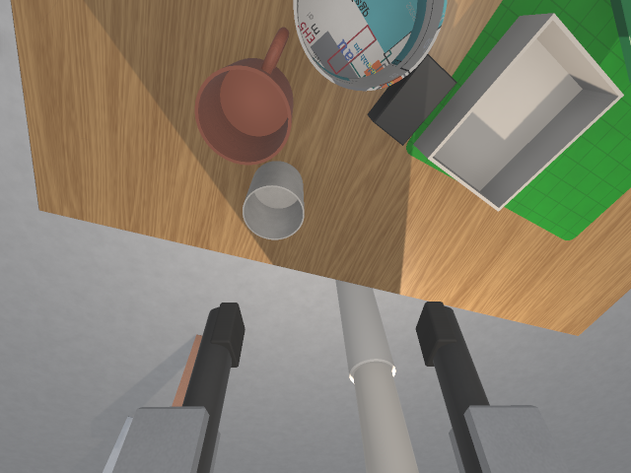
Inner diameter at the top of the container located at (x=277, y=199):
6.5 cm
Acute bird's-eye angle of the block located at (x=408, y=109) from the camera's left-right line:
54°
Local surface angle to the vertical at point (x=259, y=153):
0°
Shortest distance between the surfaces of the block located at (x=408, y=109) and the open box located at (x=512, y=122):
2.4 cm
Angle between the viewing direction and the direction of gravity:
32°
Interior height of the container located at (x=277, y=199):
7.4 cm
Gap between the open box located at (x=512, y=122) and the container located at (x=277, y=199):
14.5 cm
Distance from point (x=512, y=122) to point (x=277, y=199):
30.2 cm
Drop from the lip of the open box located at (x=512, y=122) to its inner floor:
4.9 cm
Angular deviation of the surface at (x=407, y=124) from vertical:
90°
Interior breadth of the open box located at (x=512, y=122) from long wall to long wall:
11.5 cm
